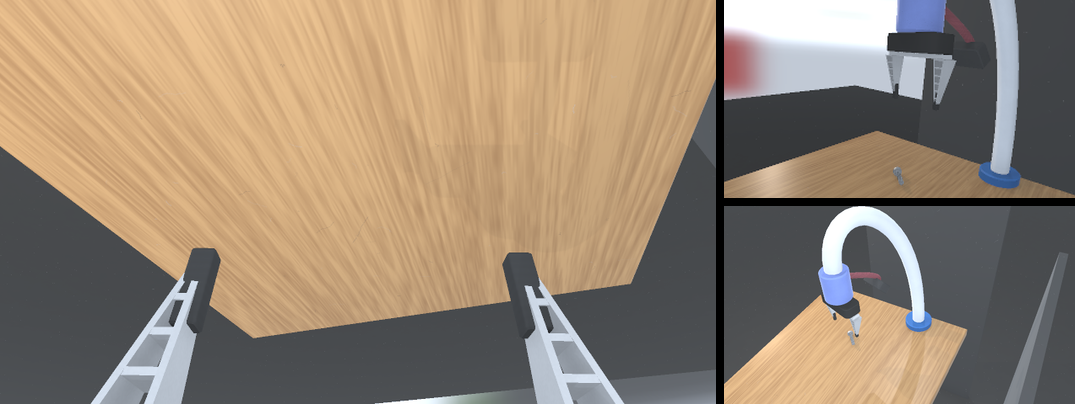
Along the viewing direction, how far away is the spot at (298,244)? Measure in cm. Leave out the unit.
47.8
Do you think the spot at (235,296) or the spot at (650,38) is closer to the camera?
spot at (650,38)
What is the depth value of the spot at (692,183)? Measure in cm. Leave out the unit.
173.1
Camera-to-spot at (276,118) range? Measure in cm. Leave out the unit.
33.7
The spot at (465,233) and the spot at (135,193): which is further from the camera?
spot at (465,233)
